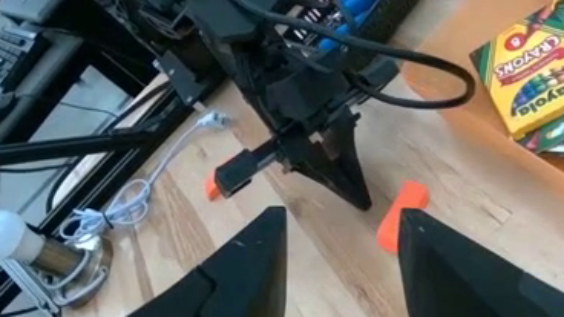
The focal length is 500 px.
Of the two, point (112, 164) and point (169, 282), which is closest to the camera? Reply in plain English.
Point (169, 282), it seems.
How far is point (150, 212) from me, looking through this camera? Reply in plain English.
It's roughly 64.9 cm from the lens.
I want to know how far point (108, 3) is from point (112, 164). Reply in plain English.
It's about 44.9 cm.
